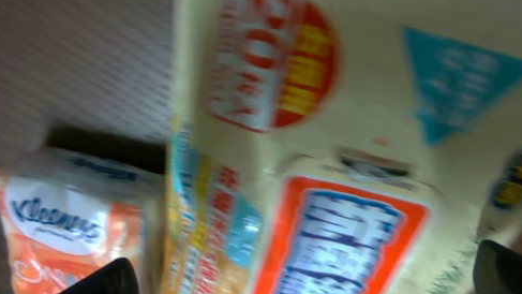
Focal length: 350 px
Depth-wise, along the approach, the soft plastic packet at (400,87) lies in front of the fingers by 0.5 inches.
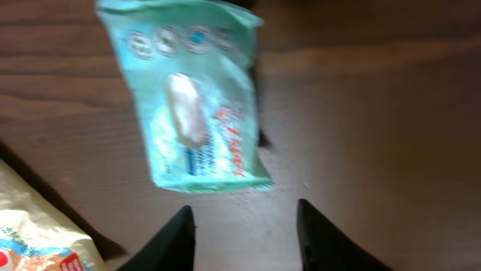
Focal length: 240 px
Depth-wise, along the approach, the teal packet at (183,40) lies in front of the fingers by 2.0 inches.
